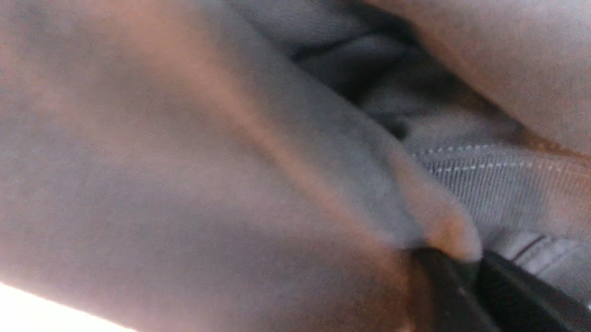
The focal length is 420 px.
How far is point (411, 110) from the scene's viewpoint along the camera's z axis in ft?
0.380
